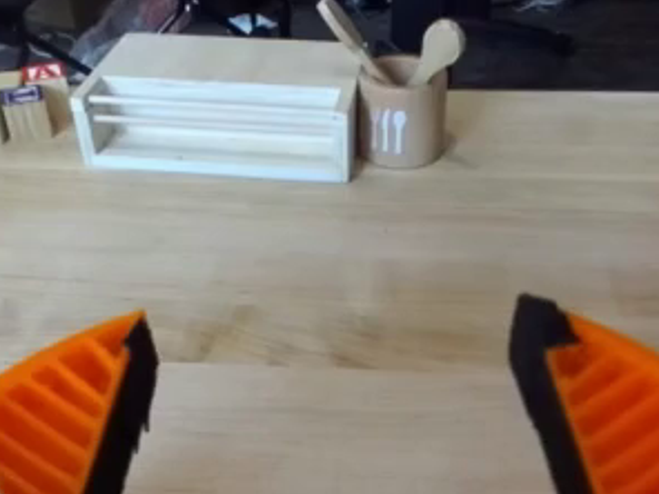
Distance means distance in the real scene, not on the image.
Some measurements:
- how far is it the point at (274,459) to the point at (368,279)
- 143 millimeters
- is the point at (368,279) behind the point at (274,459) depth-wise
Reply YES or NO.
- YES
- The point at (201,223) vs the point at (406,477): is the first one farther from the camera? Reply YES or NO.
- YES
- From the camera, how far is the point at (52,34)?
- 2914 millimeters
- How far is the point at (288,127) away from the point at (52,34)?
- 2620 millimeters
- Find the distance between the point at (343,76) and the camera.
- 583 millimeters
